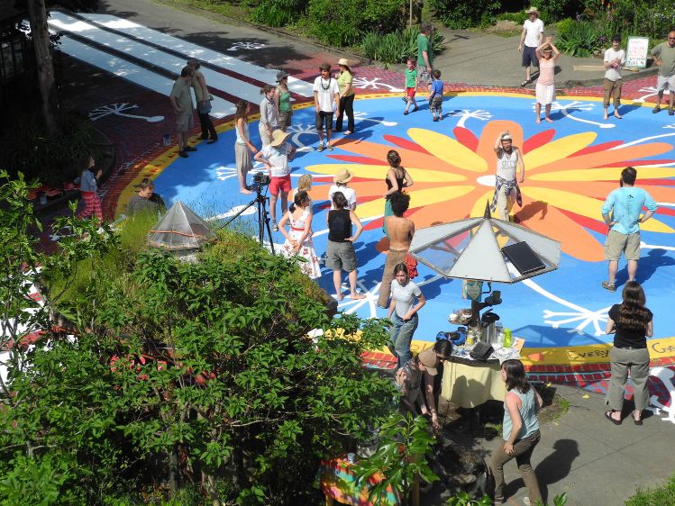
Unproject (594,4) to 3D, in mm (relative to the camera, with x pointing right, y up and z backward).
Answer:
(7106, 6869, -25644)

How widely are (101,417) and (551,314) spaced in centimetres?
694

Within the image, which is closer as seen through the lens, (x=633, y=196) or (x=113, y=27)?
(x=633, y=196)

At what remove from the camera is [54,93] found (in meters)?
17.8

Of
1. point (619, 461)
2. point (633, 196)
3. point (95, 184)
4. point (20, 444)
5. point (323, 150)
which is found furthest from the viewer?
point (323, 150)

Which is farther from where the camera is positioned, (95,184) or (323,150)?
(323,150)

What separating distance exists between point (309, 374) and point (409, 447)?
127 centimetres

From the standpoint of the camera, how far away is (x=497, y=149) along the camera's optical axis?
14173 millimetres

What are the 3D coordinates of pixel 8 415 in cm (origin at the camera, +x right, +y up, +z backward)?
(-269, -133, -758)

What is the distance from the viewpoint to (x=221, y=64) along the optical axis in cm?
2478

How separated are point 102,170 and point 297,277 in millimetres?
7766

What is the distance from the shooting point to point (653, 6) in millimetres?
23941

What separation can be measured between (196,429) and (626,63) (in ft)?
59.4

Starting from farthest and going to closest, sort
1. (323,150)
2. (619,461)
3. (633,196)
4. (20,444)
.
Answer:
(323,150) → (633,196) → (619,461) → (20,444)

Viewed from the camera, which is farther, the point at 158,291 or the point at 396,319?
the point at 396,319

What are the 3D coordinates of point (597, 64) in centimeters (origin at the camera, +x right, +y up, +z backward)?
(650, 471, -2314)

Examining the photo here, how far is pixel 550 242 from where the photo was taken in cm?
1040

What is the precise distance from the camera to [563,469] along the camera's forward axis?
30.5ft

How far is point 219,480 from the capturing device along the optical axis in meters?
8.62

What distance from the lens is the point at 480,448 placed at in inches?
380

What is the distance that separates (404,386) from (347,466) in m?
1.36

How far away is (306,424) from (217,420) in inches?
33.9

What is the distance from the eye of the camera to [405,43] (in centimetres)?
2442
